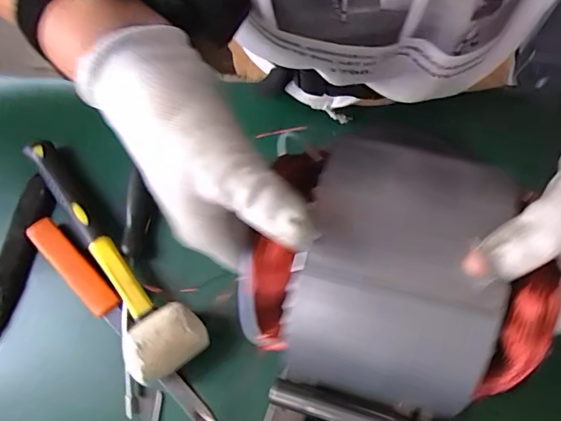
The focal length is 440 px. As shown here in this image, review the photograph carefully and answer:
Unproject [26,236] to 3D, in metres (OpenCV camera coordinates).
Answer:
(-0.256, 0.029, 0.489)

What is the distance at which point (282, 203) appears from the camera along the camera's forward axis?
19.3 centimetres

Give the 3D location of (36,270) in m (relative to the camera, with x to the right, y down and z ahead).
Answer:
(-0.249, 0.065, 0.491)

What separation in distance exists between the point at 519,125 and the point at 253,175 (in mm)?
356

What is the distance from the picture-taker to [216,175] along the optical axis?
19.2 cm

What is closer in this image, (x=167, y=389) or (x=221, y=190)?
(x=221, y=190)

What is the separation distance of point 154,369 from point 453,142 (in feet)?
1.214

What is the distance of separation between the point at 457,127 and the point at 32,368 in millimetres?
511

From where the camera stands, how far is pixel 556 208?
18.1cm

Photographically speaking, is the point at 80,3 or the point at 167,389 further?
the point at 167,389

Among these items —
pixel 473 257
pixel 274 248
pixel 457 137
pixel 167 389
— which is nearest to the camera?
pixel 473 257

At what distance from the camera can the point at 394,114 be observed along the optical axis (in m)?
0.482

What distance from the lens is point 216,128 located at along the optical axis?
19.3 centimetres

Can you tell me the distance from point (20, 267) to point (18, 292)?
2.6 centimetres

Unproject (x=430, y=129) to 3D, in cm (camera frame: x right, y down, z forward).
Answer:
(16.6, -8.8, 47.3)

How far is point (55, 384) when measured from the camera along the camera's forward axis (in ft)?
1.587

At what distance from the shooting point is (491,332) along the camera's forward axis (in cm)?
19.8

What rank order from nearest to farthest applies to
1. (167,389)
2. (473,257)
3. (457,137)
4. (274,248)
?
(473,257)
(274,248)
(167,389)
(457,137)

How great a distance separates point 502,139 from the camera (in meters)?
0.440

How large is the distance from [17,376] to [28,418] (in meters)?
0.044

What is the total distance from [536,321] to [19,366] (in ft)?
1.591

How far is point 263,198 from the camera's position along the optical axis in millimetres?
192
